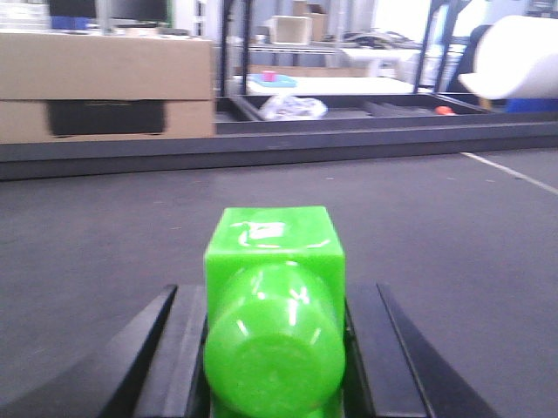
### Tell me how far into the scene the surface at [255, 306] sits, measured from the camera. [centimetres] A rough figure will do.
Approx. 9 cm

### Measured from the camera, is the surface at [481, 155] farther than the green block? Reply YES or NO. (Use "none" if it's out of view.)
YES

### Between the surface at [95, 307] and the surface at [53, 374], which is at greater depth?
The surface at [95, 307]

